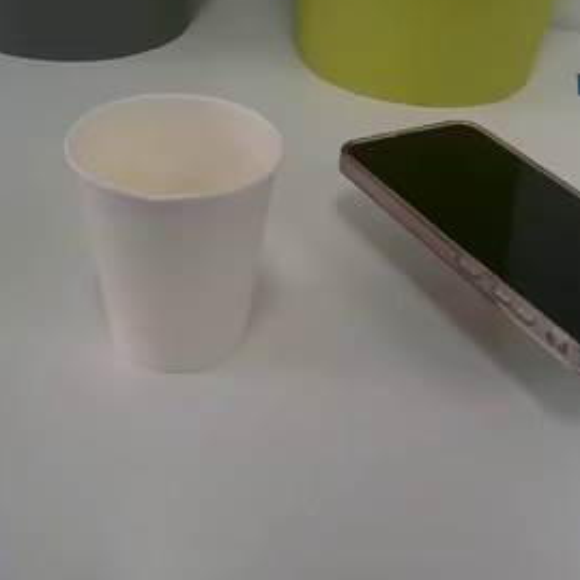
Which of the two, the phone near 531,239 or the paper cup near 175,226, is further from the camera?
phone
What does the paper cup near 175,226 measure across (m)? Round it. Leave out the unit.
0.06
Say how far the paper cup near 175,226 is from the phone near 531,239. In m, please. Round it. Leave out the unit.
0.15
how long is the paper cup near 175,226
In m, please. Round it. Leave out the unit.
0.10
